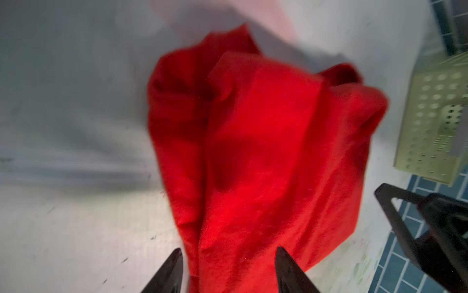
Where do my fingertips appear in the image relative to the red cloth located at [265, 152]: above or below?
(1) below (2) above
1
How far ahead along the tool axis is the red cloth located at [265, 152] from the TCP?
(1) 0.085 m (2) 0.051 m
2
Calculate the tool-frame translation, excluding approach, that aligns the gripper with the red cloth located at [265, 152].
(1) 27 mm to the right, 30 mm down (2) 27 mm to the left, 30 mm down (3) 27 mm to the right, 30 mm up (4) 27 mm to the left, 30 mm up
3
